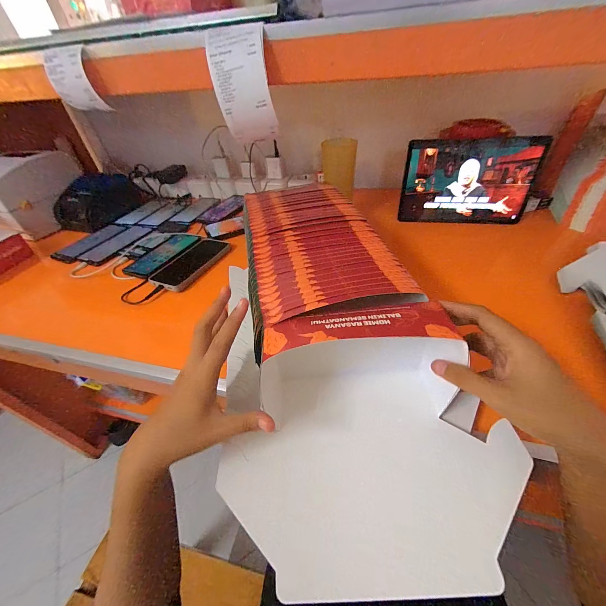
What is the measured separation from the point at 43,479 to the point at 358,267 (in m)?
1.509

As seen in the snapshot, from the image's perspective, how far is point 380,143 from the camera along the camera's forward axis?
0.777 metres

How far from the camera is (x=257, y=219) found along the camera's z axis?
0.415m

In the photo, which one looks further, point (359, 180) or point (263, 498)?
point (359, 180)

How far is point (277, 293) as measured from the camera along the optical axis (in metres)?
0.287

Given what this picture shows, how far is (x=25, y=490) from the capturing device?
40.97 inches

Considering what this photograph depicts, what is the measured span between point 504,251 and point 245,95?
65.9cm

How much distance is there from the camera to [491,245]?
2.242 ft

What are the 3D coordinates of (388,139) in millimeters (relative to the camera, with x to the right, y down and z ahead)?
(241, -460, 766)

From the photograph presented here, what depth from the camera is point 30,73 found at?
0.485m

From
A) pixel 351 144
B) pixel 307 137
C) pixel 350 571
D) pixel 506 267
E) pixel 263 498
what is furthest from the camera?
pixel 307 137

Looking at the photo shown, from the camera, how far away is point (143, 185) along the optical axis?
85.0 cm

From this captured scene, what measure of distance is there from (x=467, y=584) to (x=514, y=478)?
88 millimetres

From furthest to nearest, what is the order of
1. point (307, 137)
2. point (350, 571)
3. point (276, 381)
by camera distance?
point (307, 137) > point (276, 381) > point (350, 571)

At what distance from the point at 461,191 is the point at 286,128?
48.9cm

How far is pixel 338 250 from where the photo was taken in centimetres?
33.8

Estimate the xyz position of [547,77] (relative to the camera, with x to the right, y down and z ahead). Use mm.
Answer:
(524, -484, 585)

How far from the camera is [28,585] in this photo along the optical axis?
0.869 m

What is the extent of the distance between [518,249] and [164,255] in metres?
0.807

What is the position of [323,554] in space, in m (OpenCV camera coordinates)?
(0.018, 0.219, 0.237)

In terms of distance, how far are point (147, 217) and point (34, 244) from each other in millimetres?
271

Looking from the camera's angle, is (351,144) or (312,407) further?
(351,144)

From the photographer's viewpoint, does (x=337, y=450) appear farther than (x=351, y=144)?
No
